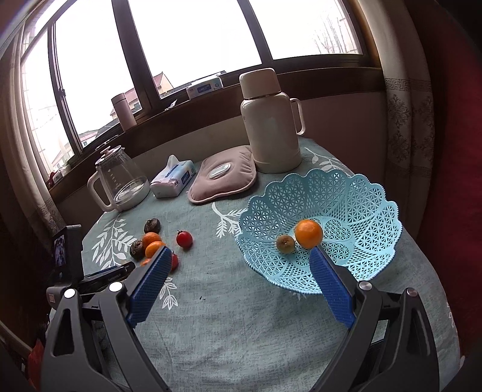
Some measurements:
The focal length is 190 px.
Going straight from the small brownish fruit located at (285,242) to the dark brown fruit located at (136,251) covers 28.5 cm.
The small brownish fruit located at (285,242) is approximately 2.5 cm in width.
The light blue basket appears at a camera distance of 22.5 cm.
